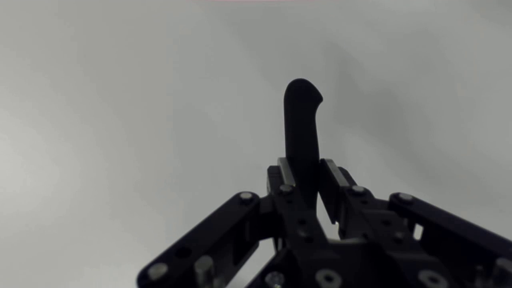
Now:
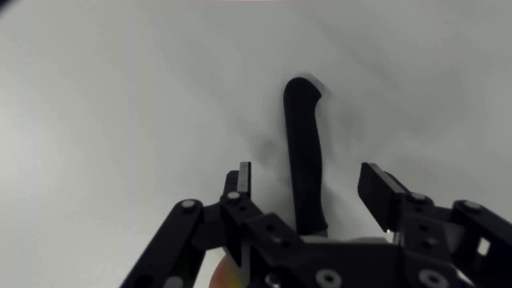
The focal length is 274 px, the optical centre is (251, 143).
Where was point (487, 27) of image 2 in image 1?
[380, 179]
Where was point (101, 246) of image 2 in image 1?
out of view
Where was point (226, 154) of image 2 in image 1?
hidden
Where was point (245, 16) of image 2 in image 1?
[198, 159]
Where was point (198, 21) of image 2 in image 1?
[162, 160]
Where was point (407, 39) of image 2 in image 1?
hidden
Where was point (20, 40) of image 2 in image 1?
[30, 166]
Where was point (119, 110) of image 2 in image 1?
[98, 224]
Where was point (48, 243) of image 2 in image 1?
out of view
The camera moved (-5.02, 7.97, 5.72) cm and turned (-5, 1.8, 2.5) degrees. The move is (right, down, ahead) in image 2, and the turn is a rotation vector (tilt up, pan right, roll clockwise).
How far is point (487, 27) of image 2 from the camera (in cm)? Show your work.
In image 1: (380, 179)
Lens distortion: small
Without the rotation = (380, 179) rotated by (5, -1.8, -2.5) degrees = (370, 149)
Shift in y = 149 - 27 = 122 px
Pixels from centre = 149 - 143 = 6 px
Depth = (focal length × move down - pixels from centre × move ahead) / shift = (274 × 7.97 - 6 × 5.72) / 122 = (2183.78 - 34.32) / 122 = 2149.46 / 122 = 17.6 cm
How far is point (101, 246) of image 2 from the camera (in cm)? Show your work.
In image 1: out of view, so can't triangulate
Estimated depth ≈ 19.3 cm
